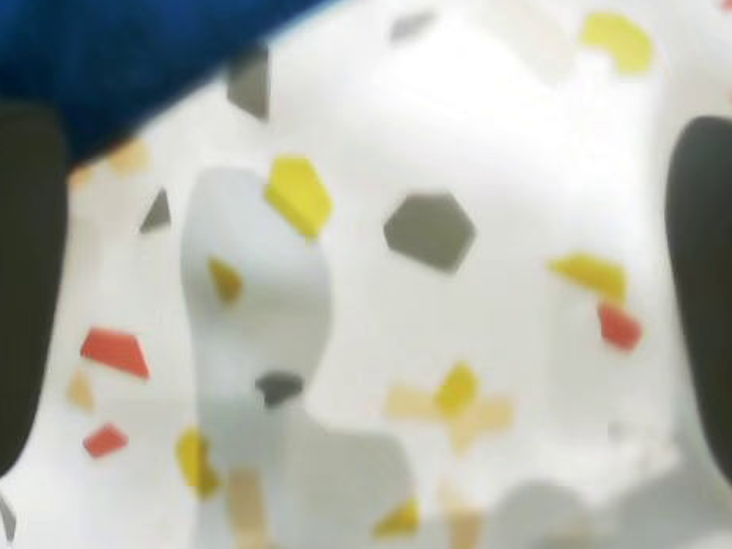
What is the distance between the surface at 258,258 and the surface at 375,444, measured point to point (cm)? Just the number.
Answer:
3.8
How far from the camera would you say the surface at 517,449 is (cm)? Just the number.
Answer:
14.5
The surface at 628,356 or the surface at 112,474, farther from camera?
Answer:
surface at 112,474
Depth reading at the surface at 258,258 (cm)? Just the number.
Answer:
15.2
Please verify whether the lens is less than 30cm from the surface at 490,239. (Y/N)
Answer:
Y
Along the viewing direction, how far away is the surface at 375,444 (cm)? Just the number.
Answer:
15.2
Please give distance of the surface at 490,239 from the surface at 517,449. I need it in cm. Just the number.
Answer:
3.5
